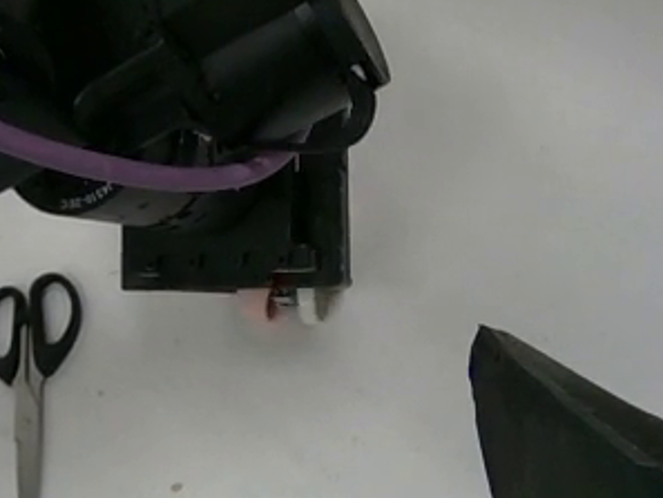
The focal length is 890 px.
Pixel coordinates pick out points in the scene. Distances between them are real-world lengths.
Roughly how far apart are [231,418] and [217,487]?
0.034 metres

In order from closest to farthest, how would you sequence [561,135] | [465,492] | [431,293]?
[465,492] < [431,293] < [561,135]

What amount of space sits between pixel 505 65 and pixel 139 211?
28.5 centimetres

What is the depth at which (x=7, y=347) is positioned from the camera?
485 millimetres

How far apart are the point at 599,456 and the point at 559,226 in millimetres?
360

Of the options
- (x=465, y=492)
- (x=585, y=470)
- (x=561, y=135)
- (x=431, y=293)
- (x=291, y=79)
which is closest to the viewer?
(x=585, y=470)

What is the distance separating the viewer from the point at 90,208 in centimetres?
27.0

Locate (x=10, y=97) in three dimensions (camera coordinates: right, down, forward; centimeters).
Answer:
(-8.2, -3.9, 21.8)

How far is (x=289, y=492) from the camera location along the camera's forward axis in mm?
408

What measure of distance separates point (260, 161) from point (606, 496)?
0.198 metres

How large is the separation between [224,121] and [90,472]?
0.826 ft

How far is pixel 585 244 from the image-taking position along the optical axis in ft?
1.432

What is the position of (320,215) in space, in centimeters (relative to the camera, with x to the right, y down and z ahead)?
(-0.5, -1.4, 37.2)

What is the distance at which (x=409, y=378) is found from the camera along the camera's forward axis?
0.423 meters

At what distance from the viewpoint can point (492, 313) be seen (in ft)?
1.410

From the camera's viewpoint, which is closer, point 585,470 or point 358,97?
point 585,470

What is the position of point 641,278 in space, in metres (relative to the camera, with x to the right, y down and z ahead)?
(0.143, 0.013, 0.421)

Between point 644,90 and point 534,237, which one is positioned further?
point 644,90

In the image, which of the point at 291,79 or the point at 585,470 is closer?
the point at 585,470

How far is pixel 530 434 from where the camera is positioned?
0.120m

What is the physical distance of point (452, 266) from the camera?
1.466ft

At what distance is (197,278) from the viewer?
0.364 metres

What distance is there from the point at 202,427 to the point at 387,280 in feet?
0.389
